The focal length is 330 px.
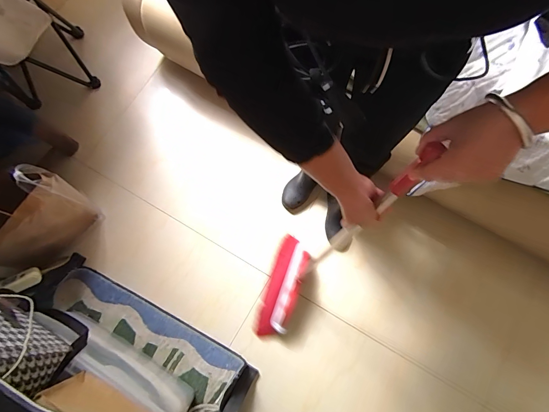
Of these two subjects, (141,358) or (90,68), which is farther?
(90,68)

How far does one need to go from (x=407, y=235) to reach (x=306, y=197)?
0.386m

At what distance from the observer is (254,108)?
0.380 meters

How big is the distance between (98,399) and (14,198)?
2.333 ft

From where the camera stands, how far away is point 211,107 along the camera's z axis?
1312 millimetres

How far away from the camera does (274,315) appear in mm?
1035

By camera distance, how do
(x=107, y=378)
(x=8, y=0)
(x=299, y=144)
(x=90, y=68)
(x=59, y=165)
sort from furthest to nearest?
1. (x=90, y=68)
2. (x=59, y=165)
3. (x=8, y=0)
4. (x=107, y=378)
5. (x=299, y=144)

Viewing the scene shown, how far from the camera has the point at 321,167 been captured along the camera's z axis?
460mm

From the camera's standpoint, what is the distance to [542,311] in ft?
3.279

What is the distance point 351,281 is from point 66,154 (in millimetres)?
1130

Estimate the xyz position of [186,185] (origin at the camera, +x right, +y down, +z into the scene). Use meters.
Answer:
(-0.333, -0.080, 1.255)

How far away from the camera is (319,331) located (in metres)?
1.105

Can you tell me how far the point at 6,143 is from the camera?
100.6 cm

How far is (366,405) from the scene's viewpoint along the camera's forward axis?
1.055 metres

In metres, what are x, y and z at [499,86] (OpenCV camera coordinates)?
(0.490, -0.259, 0.692)

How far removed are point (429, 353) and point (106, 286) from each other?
43.87 inches

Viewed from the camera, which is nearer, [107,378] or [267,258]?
[107,378]

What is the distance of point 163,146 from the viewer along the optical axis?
4.179 ft

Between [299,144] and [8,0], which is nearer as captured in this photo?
[299,144]

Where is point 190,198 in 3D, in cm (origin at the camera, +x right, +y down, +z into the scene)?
(-31.7, -2.7, 124.3)

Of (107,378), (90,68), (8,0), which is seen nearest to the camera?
(107,378)

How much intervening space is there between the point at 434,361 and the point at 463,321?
0.163m

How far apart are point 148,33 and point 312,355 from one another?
3.883ft
